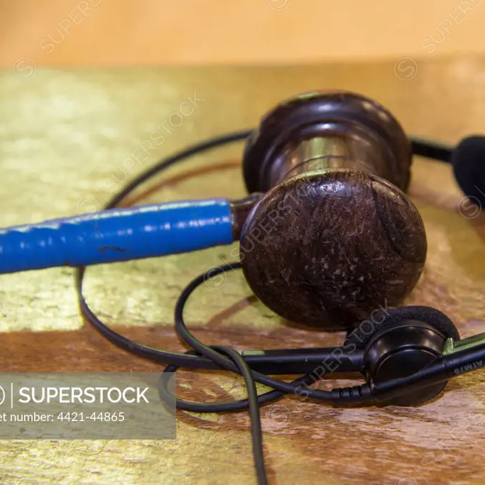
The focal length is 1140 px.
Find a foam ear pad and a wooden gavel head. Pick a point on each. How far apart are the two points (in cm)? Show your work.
Foam ear pad: at (400, 315), depth ≈ 38.9 cm
Wooden gavel head: at (330, 211), depth ≈ 39.8 cm
Gap across the image ≈ 4.3 cm
Depth gap = 39.8 − 38.9 = 0.9 cm
Total distance = √(gap across the image² + depth gap²) = √(4.3² + 0.9²) = 4.4 cm
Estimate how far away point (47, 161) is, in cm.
55.6
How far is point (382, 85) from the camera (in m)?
0.625
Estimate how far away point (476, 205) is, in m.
0.514
